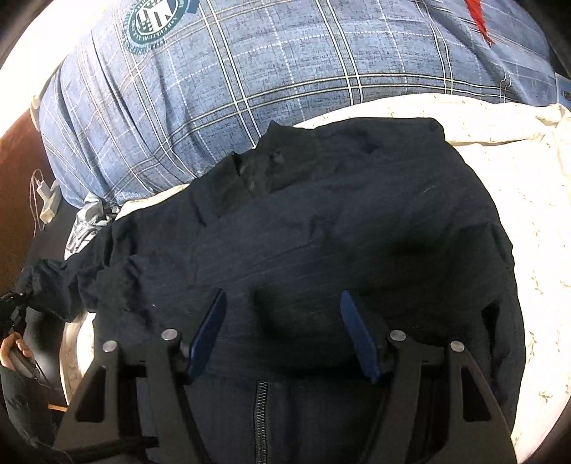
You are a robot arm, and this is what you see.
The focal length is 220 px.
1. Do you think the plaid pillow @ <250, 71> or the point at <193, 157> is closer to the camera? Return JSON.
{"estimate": "plaid pillow @ <250, 71>"}
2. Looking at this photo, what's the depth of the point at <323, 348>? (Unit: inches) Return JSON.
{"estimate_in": 5.1}
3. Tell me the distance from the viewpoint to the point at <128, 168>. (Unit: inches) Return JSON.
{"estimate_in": 13.3}
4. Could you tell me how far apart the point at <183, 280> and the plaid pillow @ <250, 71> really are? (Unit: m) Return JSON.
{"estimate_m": 0.281}
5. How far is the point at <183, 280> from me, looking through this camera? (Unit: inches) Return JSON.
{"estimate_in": 7.7}
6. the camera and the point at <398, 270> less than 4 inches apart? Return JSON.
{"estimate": false}
